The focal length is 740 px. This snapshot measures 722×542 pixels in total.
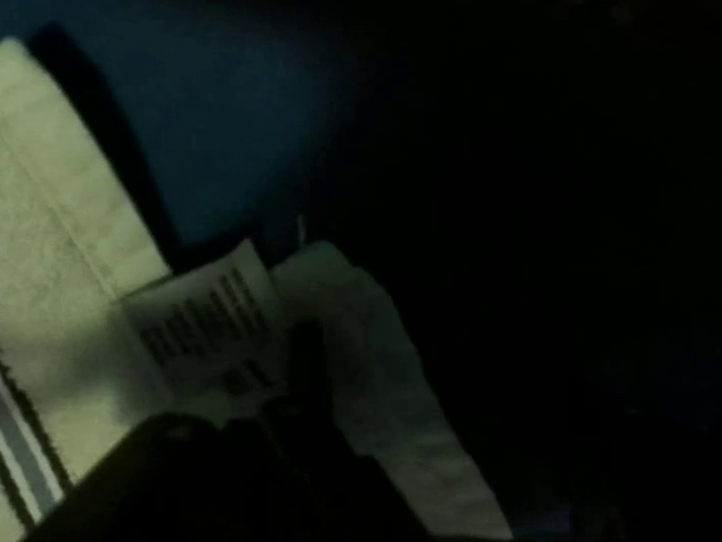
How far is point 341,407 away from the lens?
0.525 ft

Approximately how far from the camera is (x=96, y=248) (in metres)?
0.156

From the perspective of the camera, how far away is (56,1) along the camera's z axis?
0.149m

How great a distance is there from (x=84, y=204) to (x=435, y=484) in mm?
95

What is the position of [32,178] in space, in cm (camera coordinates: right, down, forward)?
(-6.9, -1.9, 15.0)

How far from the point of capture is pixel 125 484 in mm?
101

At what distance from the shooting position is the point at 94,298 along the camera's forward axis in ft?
0.516

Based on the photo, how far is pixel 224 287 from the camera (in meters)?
0.160

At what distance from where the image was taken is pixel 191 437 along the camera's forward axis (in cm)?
11.3

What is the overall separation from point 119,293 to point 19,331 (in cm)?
2.4

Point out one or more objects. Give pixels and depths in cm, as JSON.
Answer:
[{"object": "care label", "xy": [207, 317], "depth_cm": 16.1}]

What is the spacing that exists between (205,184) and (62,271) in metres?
0.036

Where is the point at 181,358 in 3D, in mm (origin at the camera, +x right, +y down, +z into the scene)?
(-40, 19, 162)

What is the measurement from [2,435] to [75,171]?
0.209ft

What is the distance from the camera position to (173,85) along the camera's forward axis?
0.151 meters
